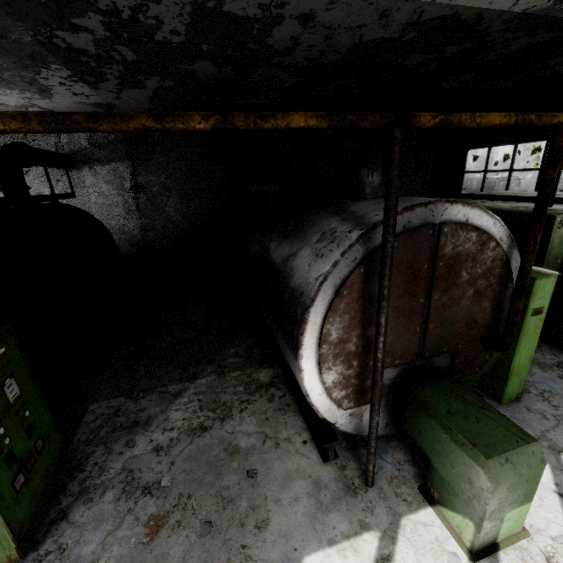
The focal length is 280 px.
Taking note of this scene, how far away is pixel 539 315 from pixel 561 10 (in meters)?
6.19

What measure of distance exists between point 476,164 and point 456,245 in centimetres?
2679

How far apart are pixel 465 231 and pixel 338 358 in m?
2.26

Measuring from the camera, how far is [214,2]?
15.5ft

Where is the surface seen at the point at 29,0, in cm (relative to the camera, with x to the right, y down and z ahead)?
(-397, -442, 443)

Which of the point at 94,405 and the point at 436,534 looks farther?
the point at 94,405

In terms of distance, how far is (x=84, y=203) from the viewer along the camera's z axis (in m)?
12.2

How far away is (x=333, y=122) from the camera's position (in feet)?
7.55

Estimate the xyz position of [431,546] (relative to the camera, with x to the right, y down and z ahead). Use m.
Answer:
(1.73, 3.06, 3.25)

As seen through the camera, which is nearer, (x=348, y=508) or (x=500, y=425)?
(x=500, y=425)

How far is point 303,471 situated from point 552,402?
4.73 m

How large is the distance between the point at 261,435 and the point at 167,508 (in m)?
1.62

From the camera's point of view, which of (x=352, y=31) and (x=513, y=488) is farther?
(x=352, y=31)

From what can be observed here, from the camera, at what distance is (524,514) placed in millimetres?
3205

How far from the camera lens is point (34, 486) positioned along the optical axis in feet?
12.0

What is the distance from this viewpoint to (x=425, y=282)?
11.9ft

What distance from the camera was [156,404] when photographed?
559 cm

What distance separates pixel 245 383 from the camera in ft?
19.7

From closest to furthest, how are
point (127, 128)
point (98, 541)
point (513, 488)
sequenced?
point (127, 128), point (513, 488), point (98, 541)

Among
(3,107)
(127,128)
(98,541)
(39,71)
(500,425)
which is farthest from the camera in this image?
(3,107)

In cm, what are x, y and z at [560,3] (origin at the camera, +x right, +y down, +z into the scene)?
(529, -528, 534)

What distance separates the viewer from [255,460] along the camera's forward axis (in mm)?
4359

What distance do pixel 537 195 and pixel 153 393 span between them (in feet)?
23.2
